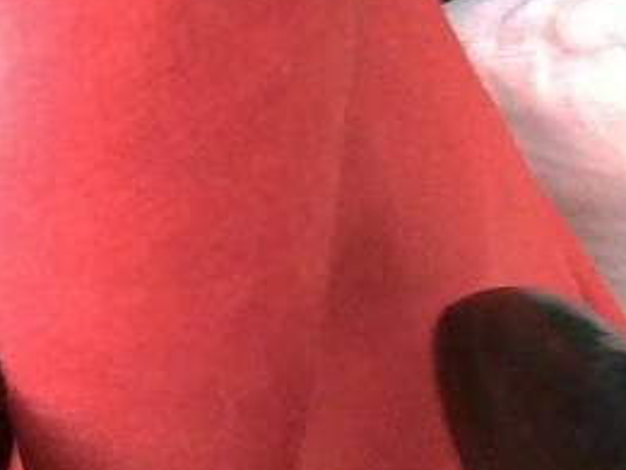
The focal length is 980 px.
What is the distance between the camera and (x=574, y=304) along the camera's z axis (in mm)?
90

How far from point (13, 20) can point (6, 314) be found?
0.024 metres

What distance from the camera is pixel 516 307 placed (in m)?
0.091

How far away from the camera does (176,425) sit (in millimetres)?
78

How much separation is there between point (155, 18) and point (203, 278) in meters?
0.019

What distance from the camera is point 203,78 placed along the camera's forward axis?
6.8 cm

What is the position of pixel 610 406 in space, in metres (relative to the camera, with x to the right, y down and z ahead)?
(0.022, 0.013, 0.074)

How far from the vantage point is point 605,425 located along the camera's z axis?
7.3cm

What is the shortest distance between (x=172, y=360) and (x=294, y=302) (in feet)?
0.036

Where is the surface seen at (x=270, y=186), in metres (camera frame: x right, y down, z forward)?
(-0.003, -0.004, 0.073)

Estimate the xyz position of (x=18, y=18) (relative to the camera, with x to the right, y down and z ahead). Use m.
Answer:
(-0.020, -0.015, 0.067)

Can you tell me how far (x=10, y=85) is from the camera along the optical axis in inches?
2.68

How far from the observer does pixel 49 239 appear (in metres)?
0.071

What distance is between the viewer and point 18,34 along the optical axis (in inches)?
2.63

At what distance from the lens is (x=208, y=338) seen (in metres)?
0.075

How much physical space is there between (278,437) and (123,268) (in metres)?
0.021

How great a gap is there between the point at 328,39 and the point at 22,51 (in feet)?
0.073
